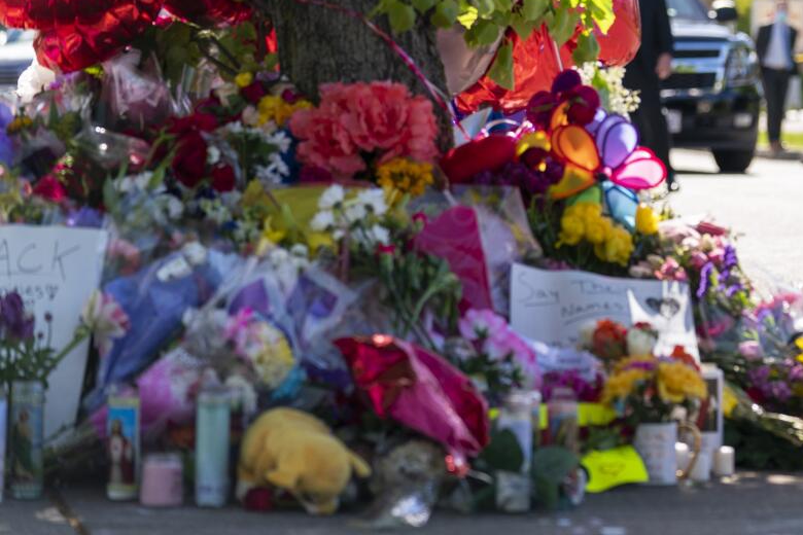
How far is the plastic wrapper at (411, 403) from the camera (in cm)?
968.7
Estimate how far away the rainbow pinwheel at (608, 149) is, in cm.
1226.6
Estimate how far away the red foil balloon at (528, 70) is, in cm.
1376.6
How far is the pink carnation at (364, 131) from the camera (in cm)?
1156.2
